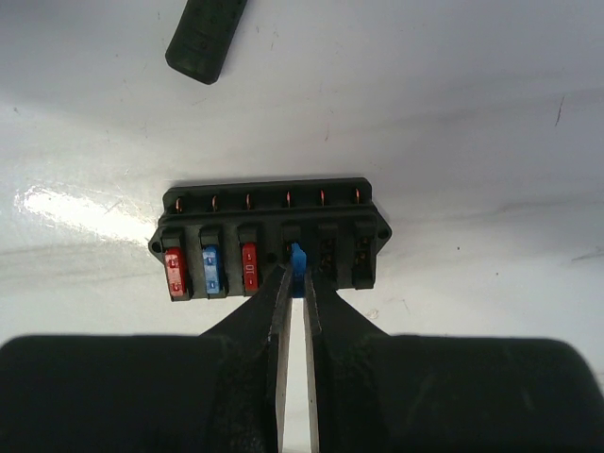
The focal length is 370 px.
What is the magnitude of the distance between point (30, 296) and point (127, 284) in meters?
0.05

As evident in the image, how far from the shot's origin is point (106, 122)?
158 millimetres

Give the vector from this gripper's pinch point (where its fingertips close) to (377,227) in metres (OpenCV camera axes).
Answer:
(0.039, -0.018, 0.019)

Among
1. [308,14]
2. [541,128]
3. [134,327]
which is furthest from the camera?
[134,327]

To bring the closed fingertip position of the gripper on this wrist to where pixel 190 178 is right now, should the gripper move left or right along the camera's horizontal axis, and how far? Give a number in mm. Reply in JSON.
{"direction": "left", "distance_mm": 47}

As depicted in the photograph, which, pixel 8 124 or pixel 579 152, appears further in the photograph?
pixel 579 152

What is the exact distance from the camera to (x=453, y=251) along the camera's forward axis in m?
0.19

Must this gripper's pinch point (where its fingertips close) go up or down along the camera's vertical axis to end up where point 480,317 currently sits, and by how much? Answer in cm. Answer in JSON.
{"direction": "down", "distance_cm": 3.3}

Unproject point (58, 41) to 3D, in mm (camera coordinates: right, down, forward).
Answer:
(-98, -74, 146)

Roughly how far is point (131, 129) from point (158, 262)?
65mm

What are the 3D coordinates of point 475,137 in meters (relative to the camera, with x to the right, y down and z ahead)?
(0.079, -0.043, 0.172)

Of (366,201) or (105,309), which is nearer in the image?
(366,201)

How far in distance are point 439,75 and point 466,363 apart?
157 mm

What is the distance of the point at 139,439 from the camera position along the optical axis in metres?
0.03

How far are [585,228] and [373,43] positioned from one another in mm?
147

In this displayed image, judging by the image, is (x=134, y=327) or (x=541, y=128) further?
(x=134, y=327)

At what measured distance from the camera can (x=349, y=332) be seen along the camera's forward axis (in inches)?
3.14

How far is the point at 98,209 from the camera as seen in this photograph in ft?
0.56

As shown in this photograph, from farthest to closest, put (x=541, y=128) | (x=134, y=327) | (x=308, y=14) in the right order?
(x=134, y=327) → (x=541, y=128) → (x=308, y=14)

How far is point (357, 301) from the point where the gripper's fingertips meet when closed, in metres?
0.07

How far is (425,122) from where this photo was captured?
0.17m

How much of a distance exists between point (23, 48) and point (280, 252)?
0.431ft

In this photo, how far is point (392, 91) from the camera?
0.16 m

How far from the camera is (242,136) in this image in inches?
6.47

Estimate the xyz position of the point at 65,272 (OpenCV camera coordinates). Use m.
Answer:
(-0.119, 0.022, 0.182)

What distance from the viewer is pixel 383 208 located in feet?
0.60

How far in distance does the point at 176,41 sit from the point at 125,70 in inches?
1.17
